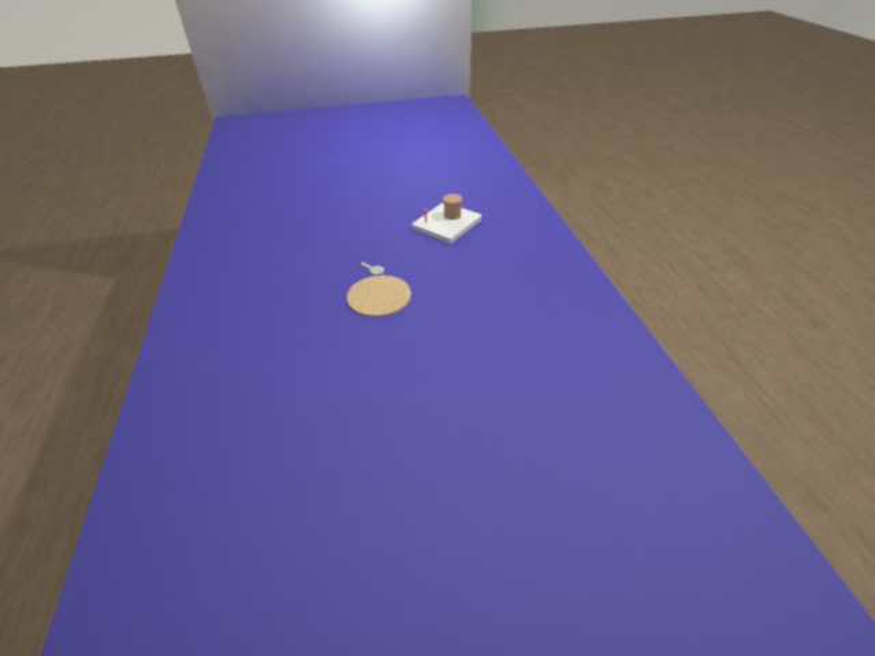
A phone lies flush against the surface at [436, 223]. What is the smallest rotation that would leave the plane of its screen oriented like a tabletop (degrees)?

1

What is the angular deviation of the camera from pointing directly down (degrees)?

48

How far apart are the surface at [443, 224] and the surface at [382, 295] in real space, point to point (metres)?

0.218

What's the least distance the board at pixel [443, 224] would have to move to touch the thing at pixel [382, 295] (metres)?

0.135

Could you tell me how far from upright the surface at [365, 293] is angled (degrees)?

90

